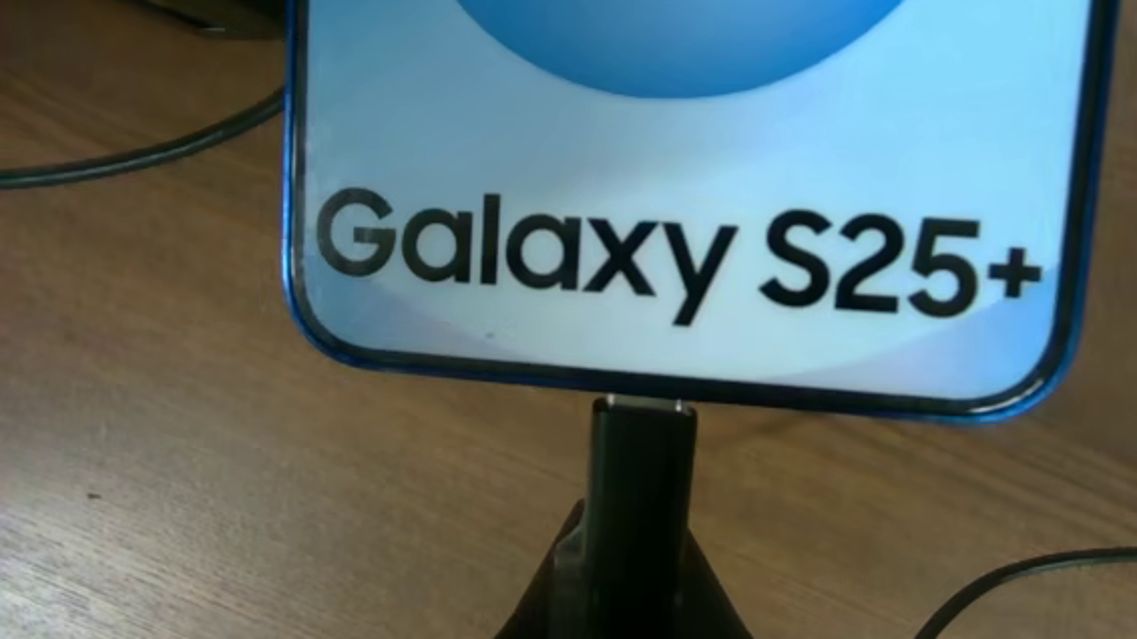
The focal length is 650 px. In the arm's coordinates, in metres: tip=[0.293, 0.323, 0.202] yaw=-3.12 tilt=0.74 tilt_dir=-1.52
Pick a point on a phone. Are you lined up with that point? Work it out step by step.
Phone: pixel (694, 161)
Where the gripper would land if lowered vertically: (653, 513)
Error right in the image: about 0.007 m
Error up in the image: about 0.034 m
Image right, in the arm's axes = (cos(yaw), sin(yaw)) = (cos(-3.12), sin(-3.12)) = (-1.000, -0.022)
Image up, in the arm's axes = (-sin(yaw), cos(yaw)) = (0.022, -1.000)
Move = error right * image right + error up * image up = 0.007 * (-1.000, -0.022) + 0.034 * (0.022, -1.000) = (-0.006, -0.034) m
Goal = tip + move = (0.293, 0.323) + (-0.006, -0.034) = (0.287, 0.289) m
Distance to move = sqrt((-0.006)^2 + (-0.034)^2) = 0.035 m
Lined up (within 0.02 m)? 0.035 >= 0.02, so no
